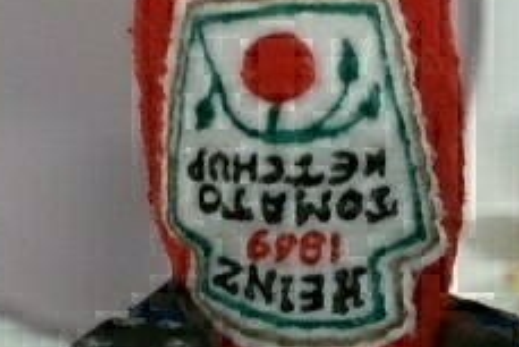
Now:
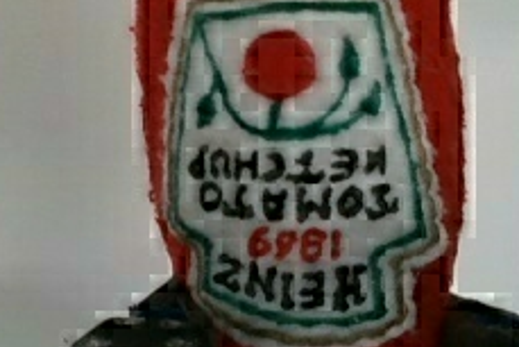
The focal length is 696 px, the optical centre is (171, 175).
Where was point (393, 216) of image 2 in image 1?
moved
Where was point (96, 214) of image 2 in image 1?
out of view
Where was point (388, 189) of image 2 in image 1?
moved
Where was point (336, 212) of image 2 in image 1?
moved
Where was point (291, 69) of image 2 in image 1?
moved
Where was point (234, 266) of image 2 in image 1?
moved
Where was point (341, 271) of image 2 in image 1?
moved
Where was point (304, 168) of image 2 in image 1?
moved
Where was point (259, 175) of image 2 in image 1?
moved
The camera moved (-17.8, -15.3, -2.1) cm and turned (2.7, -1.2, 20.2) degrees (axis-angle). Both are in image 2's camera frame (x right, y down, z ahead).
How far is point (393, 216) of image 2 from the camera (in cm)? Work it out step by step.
Same point in image 1: it moved, so can't triangulate
Depth ~ 14.8 cm
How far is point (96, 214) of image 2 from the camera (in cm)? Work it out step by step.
Same point in image 1: out of view, so can't triangulate
Depth ~ 29.3 cm
